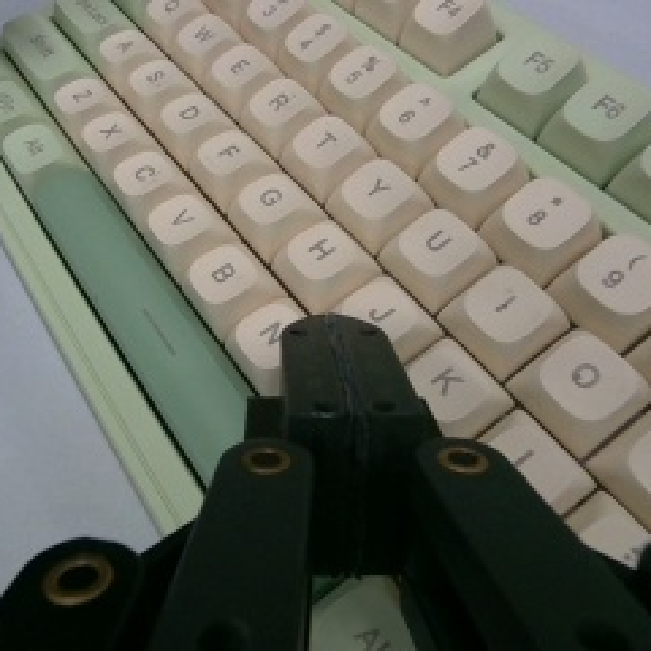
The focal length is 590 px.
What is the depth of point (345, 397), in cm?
7.4
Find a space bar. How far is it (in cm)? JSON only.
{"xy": [185, 372], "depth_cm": 11.8}
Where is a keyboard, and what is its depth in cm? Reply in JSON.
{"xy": [253, 164], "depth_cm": 14.0}
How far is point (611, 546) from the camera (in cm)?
9.0
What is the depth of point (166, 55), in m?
0.17
